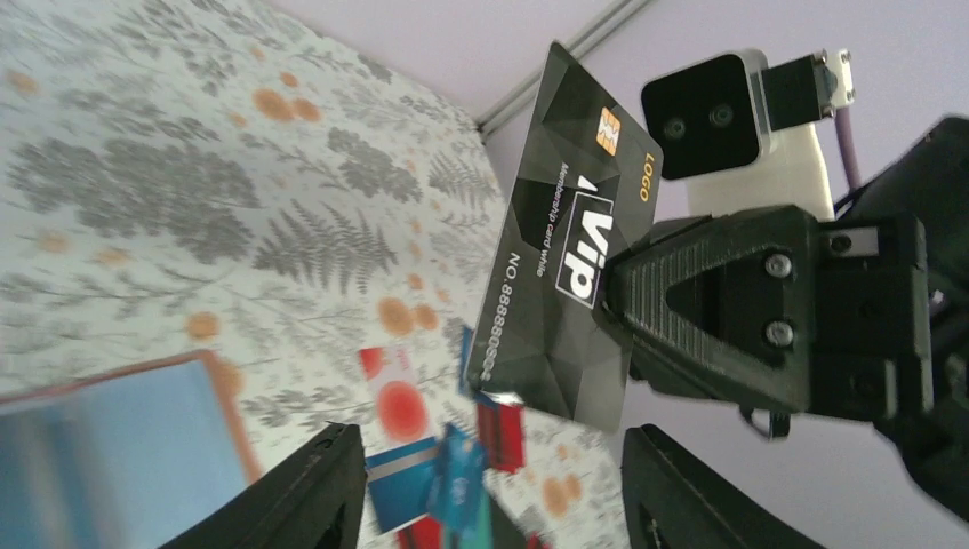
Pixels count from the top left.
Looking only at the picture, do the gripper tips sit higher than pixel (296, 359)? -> no
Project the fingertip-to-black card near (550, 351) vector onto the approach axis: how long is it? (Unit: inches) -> 0.9
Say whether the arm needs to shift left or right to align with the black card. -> right
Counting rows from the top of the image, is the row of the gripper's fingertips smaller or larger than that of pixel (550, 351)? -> larger
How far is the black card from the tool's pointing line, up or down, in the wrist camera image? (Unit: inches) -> up: 0.3
